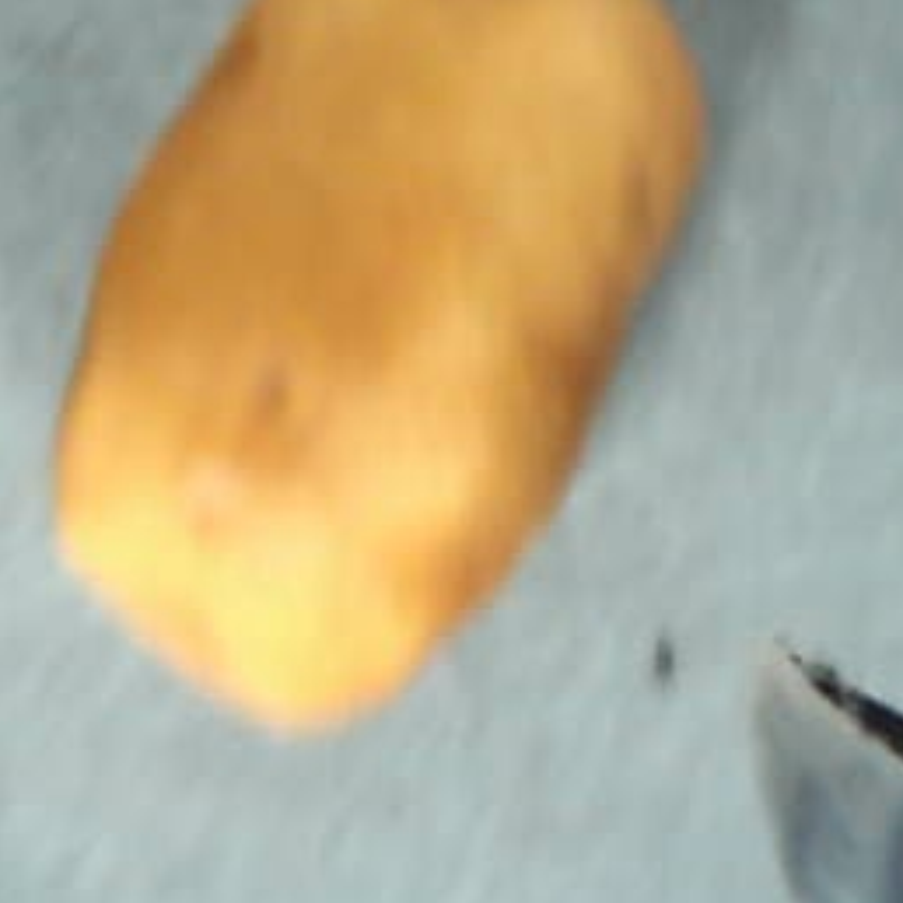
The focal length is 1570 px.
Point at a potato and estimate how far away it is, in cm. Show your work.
Location: (390, 243)
Edges: (128, 197), (594, 399)
Apparent size = √((594 − 128)² + (399 − 197)²) = 508 px
Real size ≈ 5.7 cm
Depth = focal length × real size / apparent size = 1570 × 5.7 / 508 = 17.6 cm
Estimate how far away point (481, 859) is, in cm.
22.1
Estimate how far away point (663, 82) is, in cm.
16.6
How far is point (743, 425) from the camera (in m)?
0.20
